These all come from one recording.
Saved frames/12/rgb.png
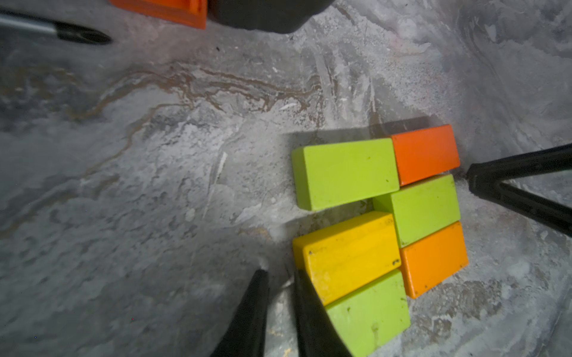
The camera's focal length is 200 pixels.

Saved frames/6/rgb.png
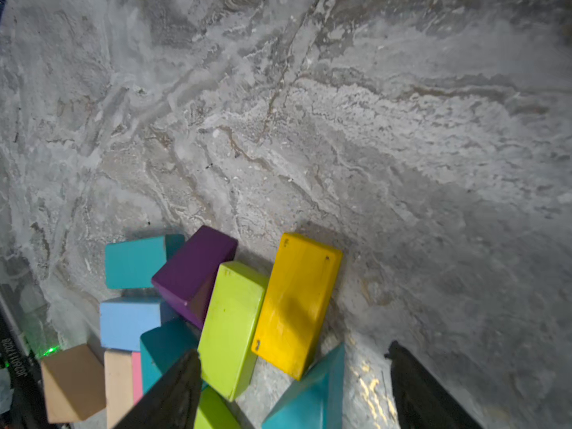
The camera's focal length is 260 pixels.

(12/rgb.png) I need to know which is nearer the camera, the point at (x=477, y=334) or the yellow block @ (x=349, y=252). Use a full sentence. Depth-wise, of the point at (x=477, y=334) and the yellow block @ (x=349, y=252), the nearer is the yellow block @ (x=349, y=252).
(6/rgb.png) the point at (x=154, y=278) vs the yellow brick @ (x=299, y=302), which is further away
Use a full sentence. Of the point at (x=154, y=278) and the yellow brick @ (x=299, y=302), the camera is farther from the point at (x=154, y=278).
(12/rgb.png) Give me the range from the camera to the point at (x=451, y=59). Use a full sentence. The estimated depth of the point at (x=451, y=59) from the camera is 169 mm.
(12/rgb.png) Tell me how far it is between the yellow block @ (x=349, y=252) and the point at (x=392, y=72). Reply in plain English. Straight-line distance, the yellow block @ (x=349, y=252) to the point at (x=392, y=72): 120 mm.
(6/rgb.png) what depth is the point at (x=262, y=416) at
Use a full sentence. The range from the camera to the point at (x=262, y=416) is 142 mm.
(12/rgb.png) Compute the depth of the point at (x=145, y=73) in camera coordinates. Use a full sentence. The point at (x=145, y=73) has a depth from the camera of 85 mm.
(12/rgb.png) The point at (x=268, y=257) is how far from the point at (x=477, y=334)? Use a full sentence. A string stretched from the point at (x=477, y=334) to the point at (x=268, y=257) would measure 182 mm.
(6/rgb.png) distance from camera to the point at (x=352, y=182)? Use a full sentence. The point at (x=352, y=182) sits 125 mm from the camera.
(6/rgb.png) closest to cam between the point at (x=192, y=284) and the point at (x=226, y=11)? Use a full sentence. Of the two, the point at (x=192, y=284) and the point at (x=226, y=11), the one nearest the camera is the point at (x=192, y=284).
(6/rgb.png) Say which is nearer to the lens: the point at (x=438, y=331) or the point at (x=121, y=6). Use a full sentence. Between the point at (x=438, y=331) and the point at (x=121, y=6), the lens is nearest to the point at (x=438, y=331).
